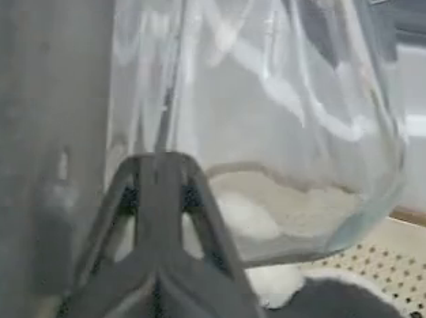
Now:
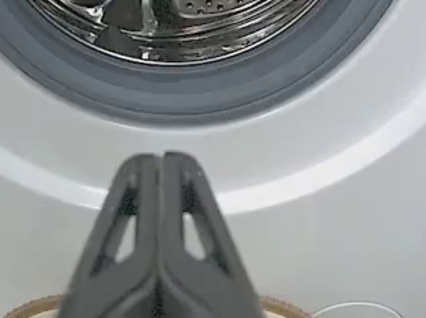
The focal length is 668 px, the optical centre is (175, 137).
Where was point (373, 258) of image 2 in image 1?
out of view
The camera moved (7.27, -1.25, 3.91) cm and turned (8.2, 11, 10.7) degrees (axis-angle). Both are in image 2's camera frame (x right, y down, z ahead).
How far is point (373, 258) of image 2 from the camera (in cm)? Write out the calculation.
Match in image 1: out of view, so can't triangulate
Estimated depth ≈ 58.2 cm
